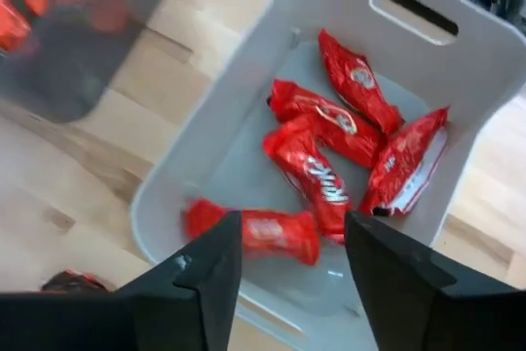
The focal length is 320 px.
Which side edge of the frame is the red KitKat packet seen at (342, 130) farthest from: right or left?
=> left
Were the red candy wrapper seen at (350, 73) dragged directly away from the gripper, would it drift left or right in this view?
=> right
